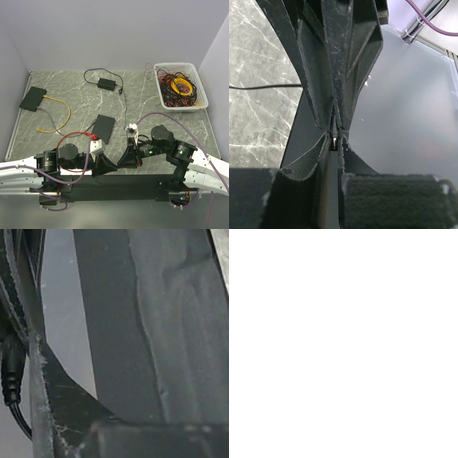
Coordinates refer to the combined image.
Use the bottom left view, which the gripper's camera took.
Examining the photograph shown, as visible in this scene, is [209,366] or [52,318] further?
[52,318]

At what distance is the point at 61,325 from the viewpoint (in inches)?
16.35

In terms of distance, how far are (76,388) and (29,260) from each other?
0.235 ft

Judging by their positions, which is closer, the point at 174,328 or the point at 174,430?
the point at 174,430

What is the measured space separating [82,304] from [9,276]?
0.27 m

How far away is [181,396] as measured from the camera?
1.141 feet

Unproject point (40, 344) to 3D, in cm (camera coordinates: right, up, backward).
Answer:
(-2.2, 0.0, -13.3)

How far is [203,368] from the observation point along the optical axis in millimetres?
344

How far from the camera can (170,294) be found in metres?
0.37

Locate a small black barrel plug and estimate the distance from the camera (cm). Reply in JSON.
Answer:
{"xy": [14, 375], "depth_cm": 14.5}

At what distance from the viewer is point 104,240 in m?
0.41

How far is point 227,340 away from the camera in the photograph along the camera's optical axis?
340 mm

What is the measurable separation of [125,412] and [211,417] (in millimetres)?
66

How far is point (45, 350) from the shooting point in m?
0.13

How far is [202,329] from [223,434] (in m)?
0.32

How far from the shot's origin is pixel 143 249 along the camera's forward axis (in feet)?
1.27

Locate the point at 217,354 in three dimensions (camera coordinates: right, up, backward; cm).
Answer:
(7.1, -0.7, -34.1)

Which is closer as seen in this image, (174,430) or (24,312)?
(174,430)
